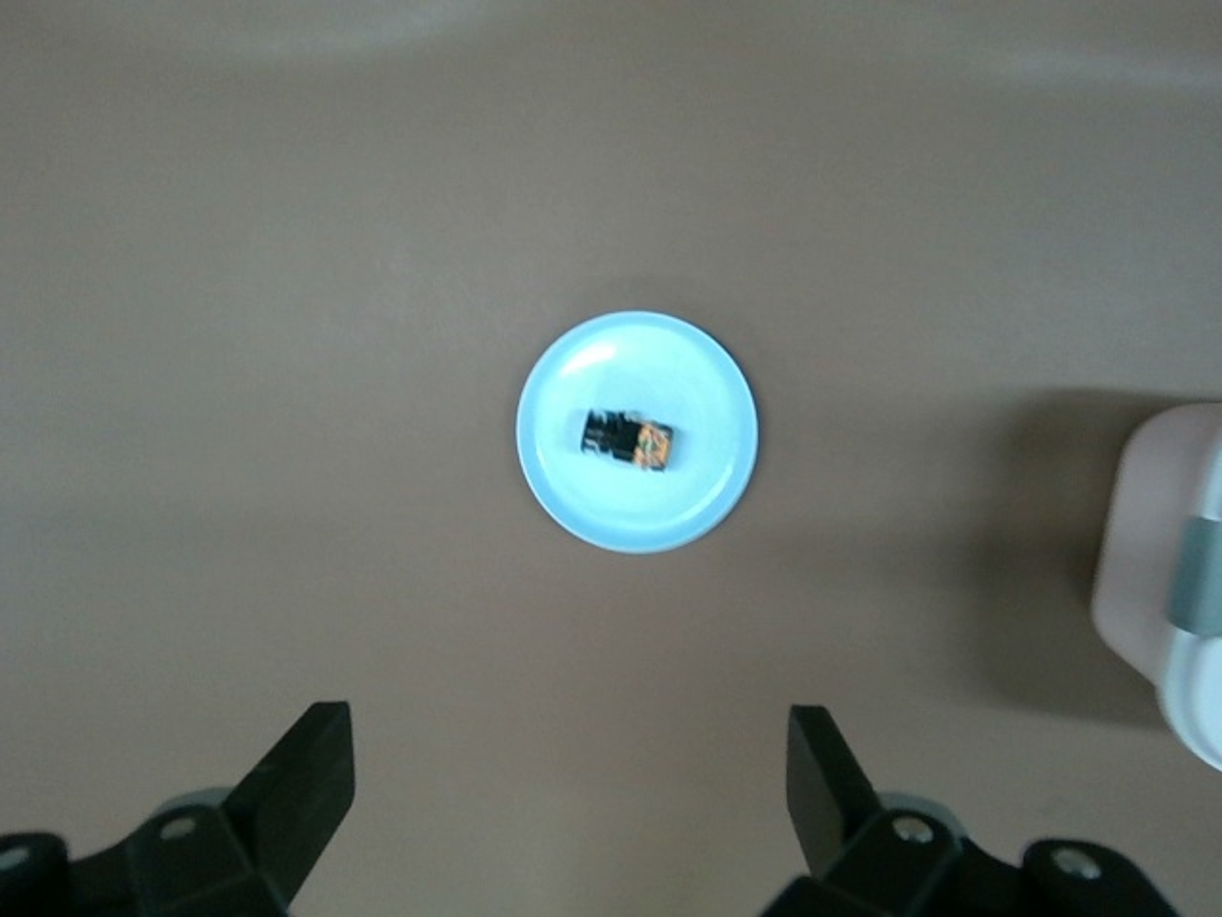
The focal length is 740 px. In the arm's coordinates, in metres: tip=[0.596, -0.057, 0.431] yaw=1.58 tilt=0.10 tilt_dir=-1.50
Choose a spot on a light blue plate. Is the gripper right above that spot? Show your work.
Light blue plate: pixel (652, 363)
Where the gripper would land: (658, 493)
Offset right in the picture ≈ -0.002 m
Offset up in the picture ≈ 0.102 m
Picture right, in the arm's axes = (cos(yaw), sin(yaw)) = (cos(1.58), sin(1.58)) = (-0.009, 1.000)
Picture up, in the arm's axes = (-sin(yaw), cos(yaw)) = (-1.000, -0.009)
Move = offset right * picture right + offset up * picture up = -0.002 * (-0.009, 1.000) + 0.102 * (-1.000, -0.009) = (-0.102, -0.003) m
New position = tip + move = (0.596, -0.057) + (-0.102, -0.003) = (0.494, -0.060) m
Length of the move = sqrt((-0.102)^2 + (-0.003)^2) = 0.102 m
Lined up (within 0.02 m)? 0.102 >= 0.02, so no
